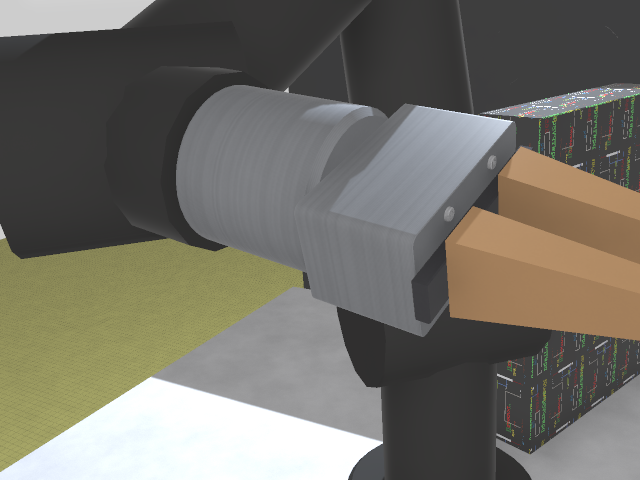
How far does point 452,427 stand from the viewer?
47.0 centimetres

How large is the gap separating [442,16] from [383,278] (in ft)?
0.865

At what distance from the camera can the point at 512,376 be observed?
1.984 feet

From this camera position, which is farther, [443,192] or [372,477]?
[372,477]

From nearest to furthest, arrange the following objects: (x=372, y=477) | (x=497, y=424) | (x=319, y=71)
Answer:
(x=372, y=477) < (x=497, y=424) < (x=319, y=71)

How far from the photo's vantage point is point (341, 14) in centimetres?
40.9

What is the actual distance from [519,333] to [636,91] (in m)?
0.302

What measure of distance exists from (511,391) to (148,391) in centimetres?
38.0

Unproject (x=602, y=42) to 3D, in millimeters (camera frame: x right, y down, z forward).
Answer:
(302, -211, 759)

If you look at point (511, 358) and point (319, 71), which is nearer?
point (511, 358)

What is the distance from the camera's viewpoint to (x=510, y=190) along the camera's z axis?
251 mm

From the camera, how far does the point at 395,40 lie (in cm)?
44.1

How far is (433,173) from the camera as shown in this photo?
9.73 inches

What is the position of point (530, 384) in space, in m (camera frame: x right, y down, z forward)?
(0.175, 0.120, 0.592)

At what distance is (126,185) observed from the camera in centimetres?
30.4

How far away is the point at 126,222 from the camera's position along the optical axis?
329mm

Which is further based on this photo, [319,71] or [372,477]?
[319,71]

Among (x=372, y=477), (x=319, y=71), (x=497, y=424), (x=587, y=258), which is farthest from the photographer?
(x=319, y=71)

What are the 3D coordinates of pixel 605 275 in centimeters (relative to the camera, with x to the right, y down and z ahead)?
(8.5, 1.1, 21.0)

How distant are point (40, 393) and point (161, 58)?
8.793ft

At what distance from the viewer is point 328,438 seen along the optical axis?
2.149 feet

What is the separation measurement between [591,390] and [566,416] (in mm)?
43

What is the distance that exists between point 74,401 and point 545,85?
230.9 centimetres
